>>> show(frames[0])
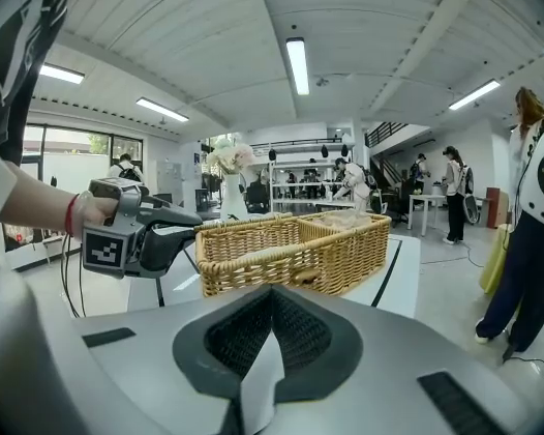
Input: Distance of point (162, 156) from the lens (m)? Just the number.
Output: 3.82
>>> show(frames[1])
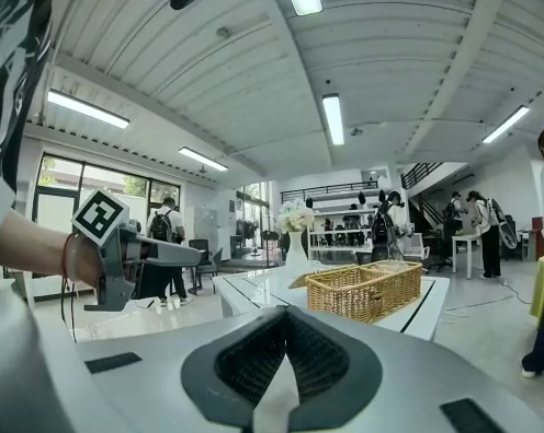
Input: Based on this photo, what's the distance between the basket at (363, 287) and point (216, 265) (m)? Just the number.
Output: 3.08
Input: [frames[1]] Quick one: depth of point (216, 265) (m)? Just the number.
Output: 2.98
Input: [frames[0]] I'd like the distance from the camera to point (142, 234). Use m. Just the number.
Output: 0.17
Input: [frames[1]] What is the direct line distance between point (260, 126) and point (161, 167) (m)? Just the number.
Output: 2.90
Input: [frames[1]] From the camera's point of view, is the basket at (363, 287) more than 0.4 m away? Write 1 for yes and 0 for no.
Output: 0
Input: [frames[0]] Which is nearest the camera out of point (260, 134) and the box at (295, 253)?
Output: box at (295, 253)
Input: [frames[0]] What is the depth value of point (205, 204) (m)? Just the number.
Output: 4.95
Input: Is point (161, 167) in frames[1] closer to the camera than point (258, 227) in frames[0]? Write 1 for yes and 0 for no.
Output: 0
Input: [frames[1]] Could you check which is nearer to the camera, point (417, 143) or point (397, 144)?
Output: point (417, 143)
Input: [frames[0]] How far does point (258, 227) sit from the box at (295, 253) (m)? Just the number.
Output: 0.12
